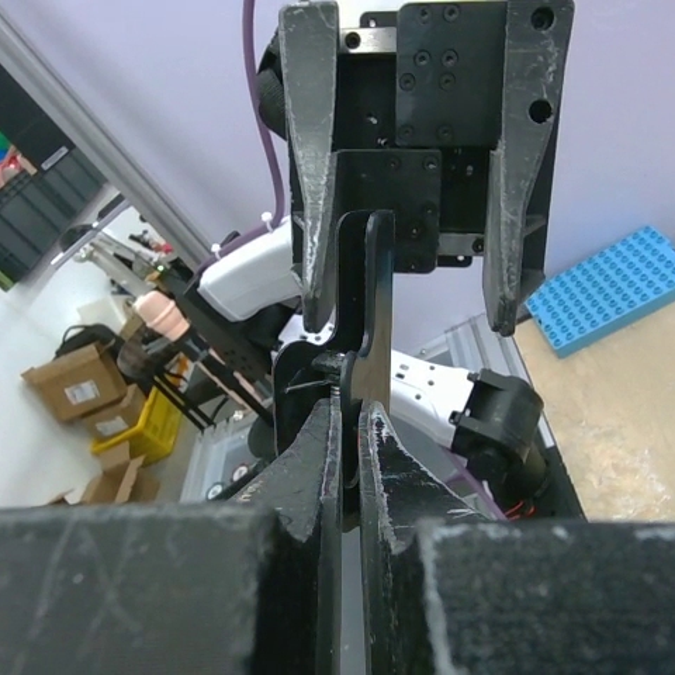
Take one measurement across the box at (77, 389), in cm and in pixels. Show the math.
Physical size ≈ 29.1 cm
Opposite edges: (63, 356), (88, 412)
Size in the image = √((88 - 63)² + (412 - 356)²) = 61 px
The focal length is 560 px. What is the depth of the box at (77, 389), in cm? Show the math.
Distance from the camera = focal length × physical size / size in the image = 560 × 29.1 / 61 = 267.1 cm
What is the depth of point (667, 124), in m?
0.647
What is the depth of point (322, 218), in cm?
17.2
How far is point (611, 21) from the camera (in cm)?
58.1
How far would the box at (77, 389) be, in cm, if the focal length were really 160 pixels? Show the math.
Distance from the camera = focal length × physical size / size in the image = 160 × 29.1 / 61 = 76.3 cm
